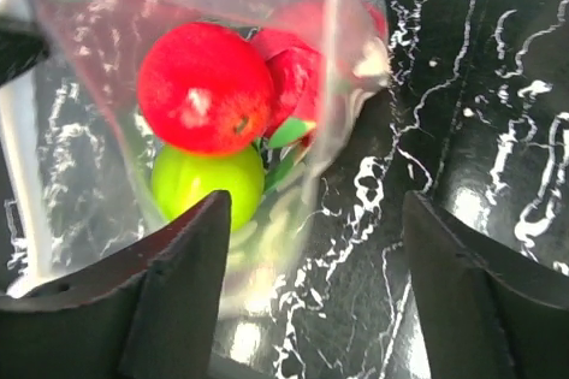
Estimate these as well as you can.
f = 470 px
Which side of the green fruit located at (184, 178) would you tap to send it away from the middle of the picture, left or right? right
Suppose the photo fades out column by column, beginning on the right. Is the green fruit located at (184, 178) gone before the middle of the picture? no
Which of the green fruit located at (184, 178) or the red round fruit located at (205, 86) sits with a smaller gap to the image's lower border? the green fruit
